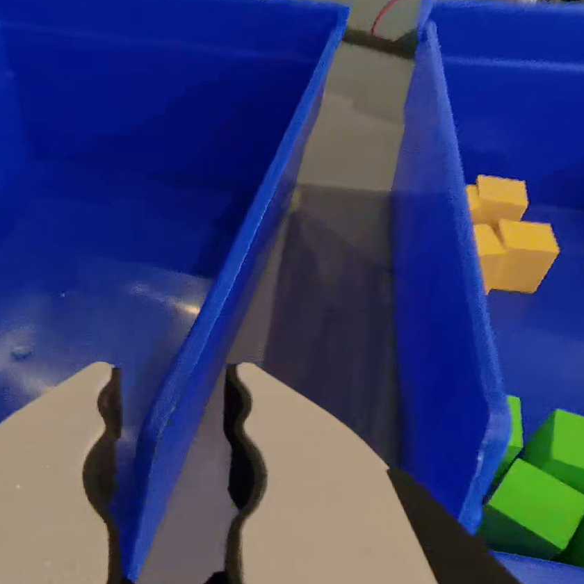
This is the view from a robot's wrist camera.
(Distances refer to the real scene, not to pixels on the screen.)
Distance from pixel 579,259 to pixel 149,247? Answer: around 0.240 metres
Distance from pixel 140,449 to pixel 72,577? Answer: around 0.059 metres
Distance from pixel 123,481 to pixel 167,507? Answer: around 0.078 metres
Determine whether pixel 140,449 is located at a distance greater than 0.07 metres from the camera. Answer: yes
